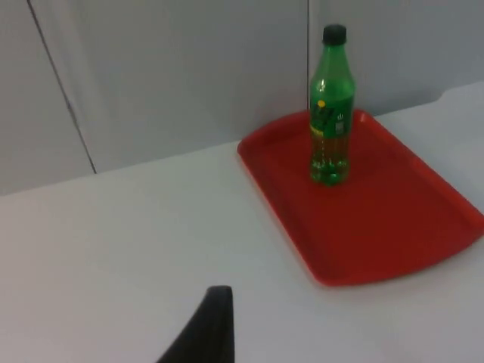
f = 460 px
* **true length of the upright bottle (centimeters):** 23.9
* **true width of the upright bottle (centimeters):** 5.9
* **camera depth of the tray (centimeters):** 66.6
